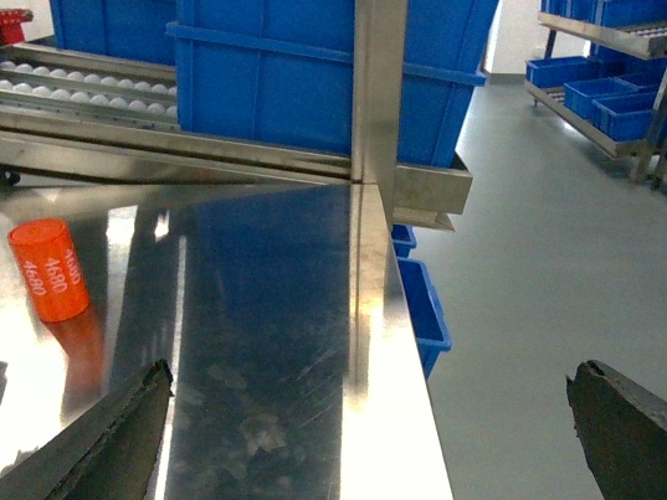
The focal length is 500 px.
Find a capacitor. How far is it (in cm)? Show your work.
Location: (50, 271)
Edge pixels: (32, 219), (70, 318)
Apparent span = √((70 − 32)² + (318 − 219)²) = 106 px
Actual span ≈ 9.3 cm
Depth = focal length × actual span / apparent span = 500 × 9.3 / 106 = 43.9 cm
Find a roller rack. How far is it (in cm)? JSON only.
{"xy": [103, 78], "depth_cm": 110.3}
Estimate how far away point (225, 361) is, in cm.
40.4
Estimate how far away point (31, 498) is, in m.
0.07
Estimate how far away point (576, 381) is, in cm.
9.6
